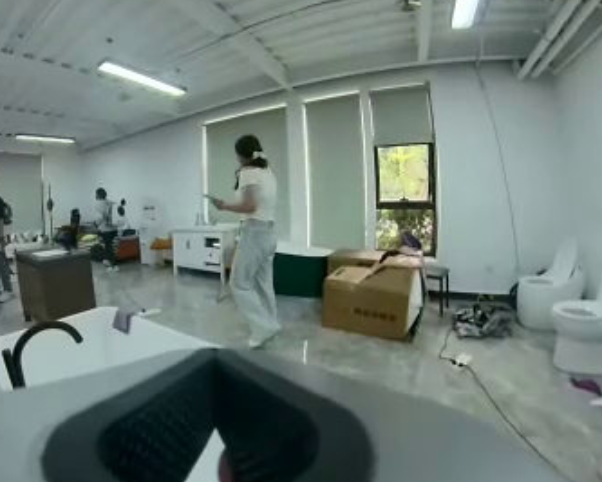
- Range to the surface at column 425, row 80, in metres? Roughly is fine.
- About 3.03 metres from the camera.
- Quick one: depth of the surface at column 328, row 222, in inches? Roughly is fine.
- Roughly 147 inches from the viewpoint.
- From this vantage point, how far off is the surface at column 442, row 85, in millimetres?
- About 2986 millimetres.
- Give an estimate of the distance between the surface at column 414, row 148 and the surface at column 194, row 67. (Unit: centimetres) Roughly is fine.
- Around 290 centimetres, point to point.
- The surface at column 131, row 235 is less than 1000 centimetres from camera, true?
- yes
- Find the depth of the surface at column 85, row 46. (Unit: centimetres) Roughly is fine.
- It's 177 centimetres away.
